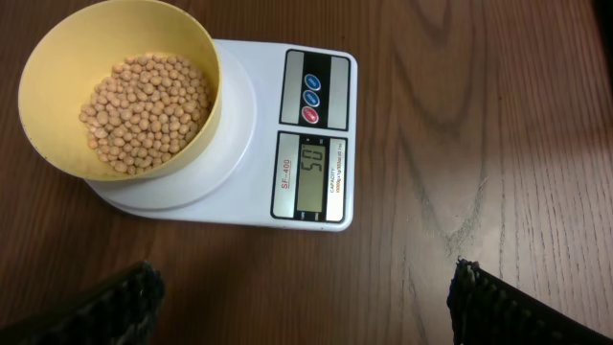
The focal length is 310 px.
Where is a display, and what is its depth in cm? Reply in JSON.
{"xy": [311, 151], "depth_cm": 24.4}
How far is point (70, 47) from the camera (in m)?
0.202
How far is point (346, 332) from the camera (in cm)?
23.1
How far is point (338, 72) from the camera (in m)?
0.263
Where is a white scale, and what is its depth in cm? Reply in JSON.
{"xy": [269, 177], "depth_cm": 23.5}
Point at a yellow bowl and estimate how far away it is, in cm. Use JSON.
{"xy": [118, 29], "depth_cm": 21.0}
